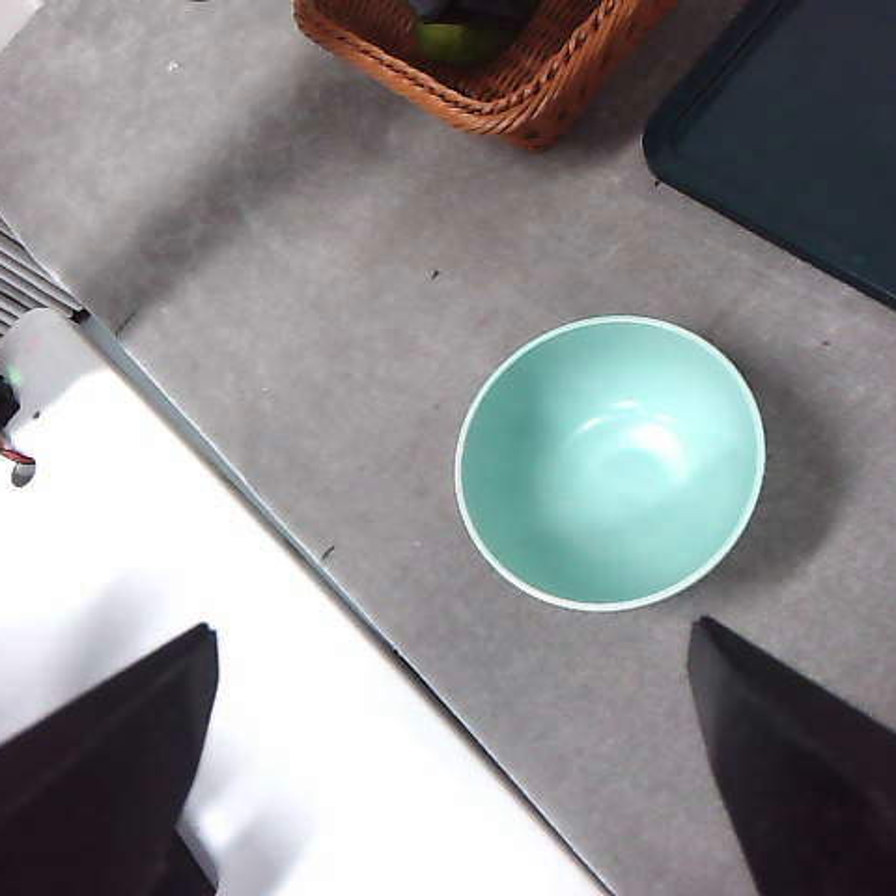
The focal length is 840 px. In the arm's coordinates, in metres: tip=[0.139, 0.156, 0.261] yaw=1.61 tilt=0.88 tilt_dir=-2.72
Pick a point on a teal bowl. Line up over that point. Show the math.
Teal bowl: at (611, 463)
Spot straight below the gripper: (705, 761)
Error right in the picture ≈ -0.025 m
Error up in the picture ≈ 0.123 m
Picture right, in the arm's axes = (cos(yaw), sin(yaw)) = (cos(1.61), sin(1.61)) = (-0.039, 0.999)
Picture up, in the arm's axes = (-sin(yaw), cos(yaw)) = (-0.999, -0.039)
Move = error right × picture right + error up × picture up = -0.025 × (-0.039, 0.999) + 0.123 × (-0.999, -0.039) = (-0.122, -0.030) m
New position = tip + move = (0.139, 0.156) + (-0.122, -0.030) = (0.017, 0.126) m
Distance to move = √((-0.122)² + (-0.030)²) = 0.126 m
Lined up before the move (within 0.02 m)? 0.126 ≥ 0.02, so no
